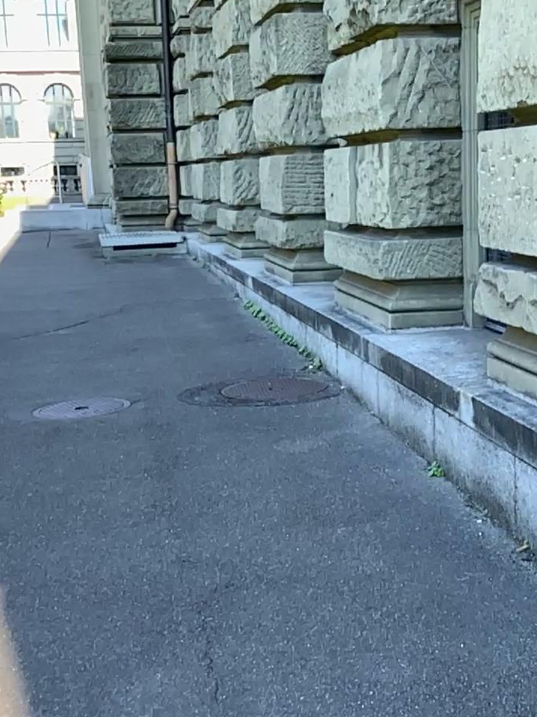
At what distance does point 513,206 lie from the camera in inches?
175

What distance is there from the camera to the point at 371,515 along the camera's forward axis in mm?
4738

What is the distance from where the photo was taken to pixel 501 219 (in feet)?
14.9

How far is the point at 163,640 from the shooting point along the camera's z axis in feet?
12.3

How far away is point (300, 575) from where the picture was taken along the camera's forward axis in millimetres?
4201

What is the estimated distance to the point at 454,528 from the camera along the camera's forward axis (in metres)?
4.56

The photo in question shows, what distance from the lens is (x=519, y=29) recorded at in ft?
14.0

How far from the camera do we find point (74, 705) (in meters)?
3.35
